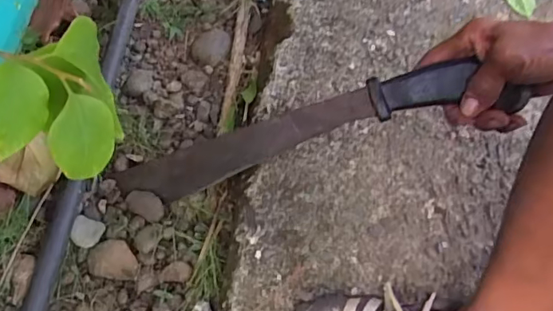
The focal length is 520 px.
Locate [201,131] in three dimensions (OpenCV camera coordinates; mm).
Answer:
(-102, -33, 687)

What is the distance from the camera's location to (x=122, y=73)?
0.696 m

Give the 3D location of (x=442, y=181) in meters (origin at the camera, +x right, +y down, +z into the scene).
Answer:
(0.185, 0.028, 0.630)

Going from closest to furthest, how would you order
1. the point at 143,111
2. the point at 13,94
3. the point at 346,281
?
1. the point at 13,94
2. the point at 346,281
3. the point at 143,111

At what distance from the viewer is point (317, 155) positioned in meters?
0.612

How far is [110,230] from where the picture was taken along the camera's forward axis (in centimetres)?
57.6

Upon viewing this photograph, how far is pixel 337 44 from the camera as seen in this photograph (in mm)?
699

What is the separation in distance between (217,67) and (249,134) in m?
0.201

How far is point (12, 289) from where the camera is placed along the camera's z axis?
0.525 m

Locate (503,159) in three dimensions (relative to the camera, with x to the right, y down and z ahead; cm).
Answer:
(26.4, 0.3, 66.2)

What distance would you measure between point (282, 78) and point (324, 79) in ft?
0.177

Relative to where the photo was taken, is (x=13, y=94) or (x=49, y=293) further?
(x=49, y=293)

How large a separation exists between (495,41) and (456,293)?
258mm

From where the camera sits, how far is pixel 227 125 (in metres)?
0.680

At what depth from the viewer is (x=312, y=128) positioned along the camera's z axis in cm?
54.9

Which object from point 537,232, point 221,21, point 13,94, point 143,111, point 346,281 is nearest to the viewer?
point 13,94

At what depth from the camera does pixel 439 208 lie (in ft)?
2.012

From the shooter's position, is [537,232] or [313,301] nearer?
[537,232]

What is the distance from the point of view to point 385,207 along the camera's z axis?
1.976 feet

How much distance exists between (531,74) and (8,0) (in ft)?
1.343

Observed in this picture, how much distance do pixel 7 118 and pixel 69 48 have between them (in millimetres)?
34

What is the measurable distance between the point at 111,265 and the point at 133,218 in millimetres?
67

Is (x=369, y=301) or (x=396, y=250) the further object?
(x=396, y=250)
